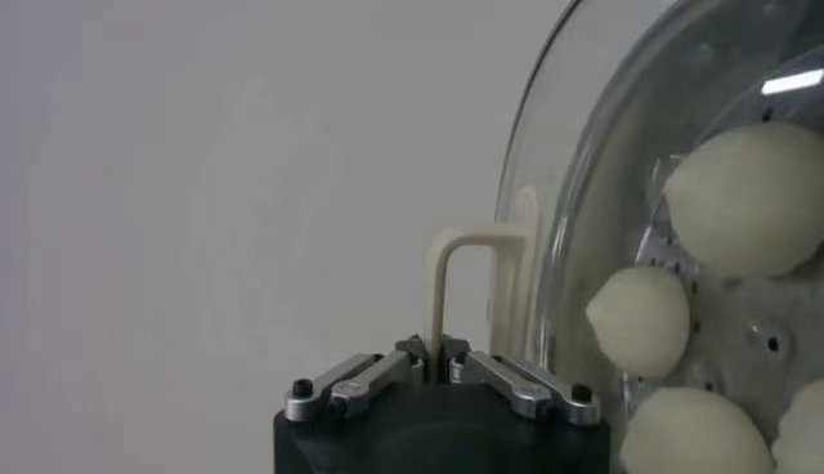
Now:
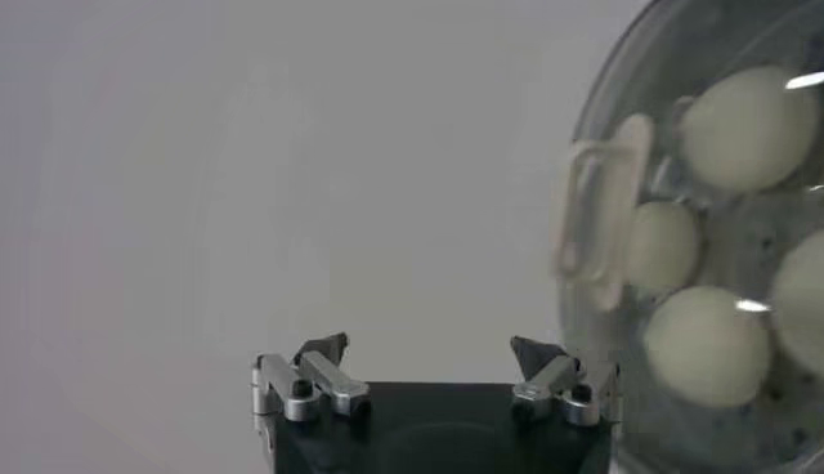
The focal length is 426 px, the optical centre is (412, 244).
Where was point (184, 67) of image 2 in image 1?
[71, 125]
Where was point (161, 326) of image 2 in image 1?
[68, 413]
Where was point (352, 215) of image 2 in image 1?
[272, 280]
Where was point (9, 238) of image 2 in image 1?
out of view
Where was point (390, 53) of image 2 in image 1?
[301, 100]
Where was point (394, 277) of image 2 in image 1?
[325, 345]
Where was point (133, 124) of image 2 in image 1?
[17, 190]
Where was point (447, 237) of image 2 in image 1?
[379, 298]
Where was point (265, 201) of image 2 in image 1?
[175, 269]
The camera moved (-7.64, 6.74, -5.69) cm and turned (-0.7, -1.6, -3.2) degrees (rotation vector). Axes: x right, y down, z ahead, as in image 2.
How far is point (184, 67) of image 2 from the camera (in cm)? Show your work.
Same point in image 1: (71, 125)
Lens distortion: small
With the camera's turn undone = (71, 125) rotated by (0.7, 1.6, 3.2) degrees = (96, 104)
Parallax in x = 96 − 184 = -88 px
Pixels from centre = 96 − 412 = -316 px
Depth = (focal length × move right − pixels from centre × move ahead) ÷ parallax = (426 × (-7.64) − (-316) × (-5.69)) ÷ (-88) = (-3254.64 − 1798.04) ÷ (-88) = -5052.68 ÷ (-88) = 57.4 cm
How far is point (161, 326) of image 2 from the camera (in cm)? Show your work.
Same point in image 1: (68, 413)
Lens distortion: small
With the camera's turn undone = (68, 413) rotated by (0.7, 1.6, 3.2) degrees = (80, 385)
Parallax in x = 80 − 161 = -81 px
Pixels from centre = 80 − 412 = -332 px
Depth = (focal length × move right − pixels from centre × move ahead) ÷ parallax = (426 × (-7.64) − (-332) × (-5.69)) ÷ (-81) = (-3254.64 − 1889.08) ÷ (-81) = -5143.72 ÷ (-81) = 63.5 cm
